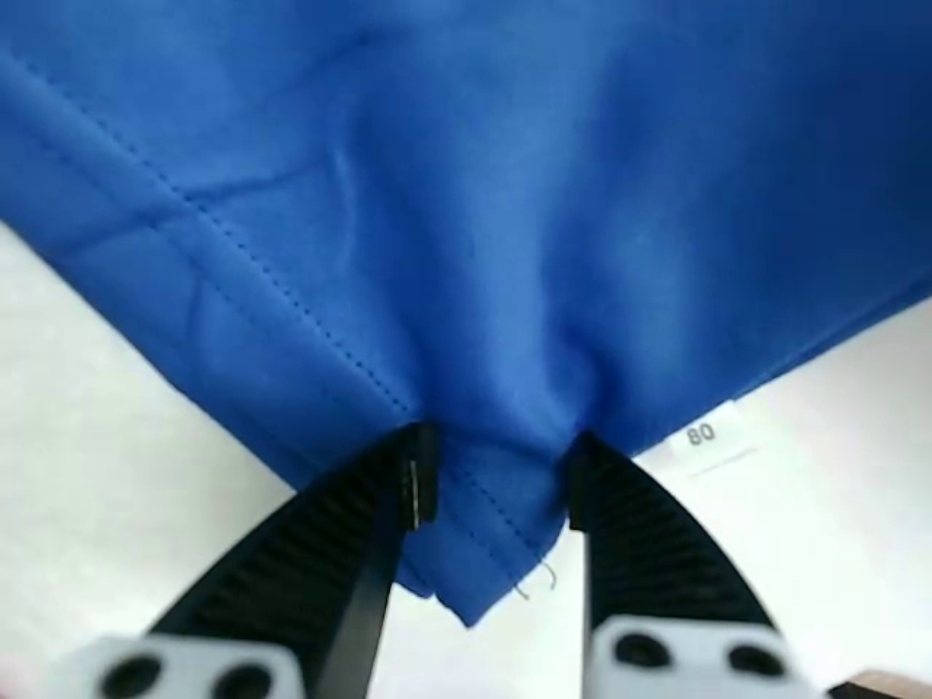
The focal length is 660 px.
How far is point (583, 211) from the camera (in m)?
0.114
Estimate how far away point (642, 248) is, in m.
0.115
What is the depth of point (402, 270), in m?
0.118
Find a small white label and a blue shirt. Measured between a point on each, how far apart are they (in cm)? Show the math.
Small white label: at (705, 434), depth ≈ 12.7 cm
Blue shirt: at (481, 217), depth ≈ 11.0 cm
Offset in the image plane ≈ 5.8 cm
Depth offset = 12.7 - 11.0 = 1.7 cm
Total distance = √(offset in the image plane² + depth offset²) = √(5.8² + 1.7²) = 6.0 cm
